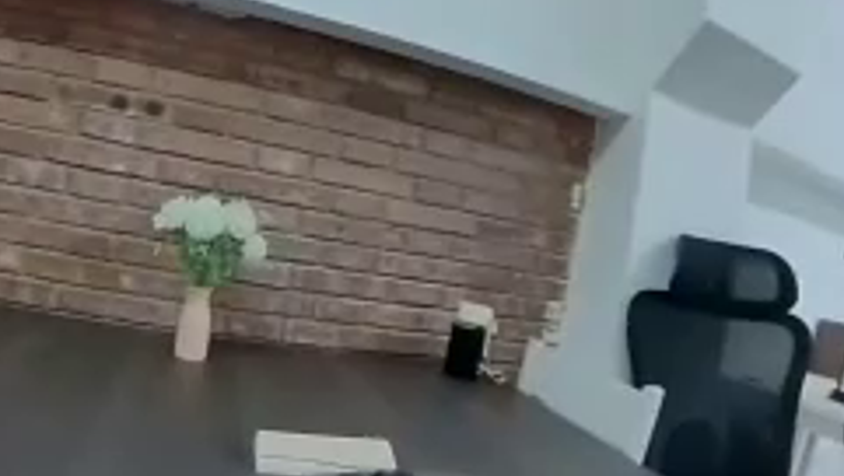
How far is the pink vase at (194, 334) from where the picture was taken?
Roughly 888 mm.
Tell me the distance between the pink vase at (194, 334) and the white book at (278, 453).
approx 385 mm
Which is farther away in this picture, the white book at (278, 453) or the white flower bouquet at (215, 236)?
It's the white flower bouquet.
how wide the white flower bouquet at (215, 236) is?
147 mm wide.
